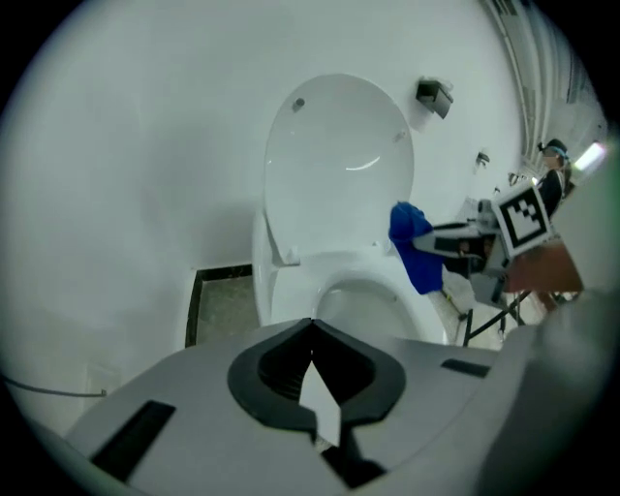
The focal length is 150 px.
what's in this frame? A fisheye view of a white toilet with its lid up against a pale wall, with a gripper in the foreground, a blue item held by another gripper with a black-and-white marker, and a person in the background at right.
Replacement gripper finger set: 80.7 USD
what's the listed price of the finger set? 80.7 USD
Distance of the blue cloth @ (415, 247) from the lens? About 0.198 m from the camera.
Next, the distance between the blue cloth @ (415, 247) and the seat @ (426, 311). roughly 0.200 m
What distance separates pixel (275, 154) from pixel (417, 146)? That's roughly 0.798 m.
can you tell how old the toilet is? No, its age can't be told from the photo.
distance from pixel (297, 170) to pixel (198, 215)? I get 0.481 m.
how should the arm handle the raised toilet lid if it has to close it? Guide it down slowly by the edge so it doesn't slam onto the bowl.
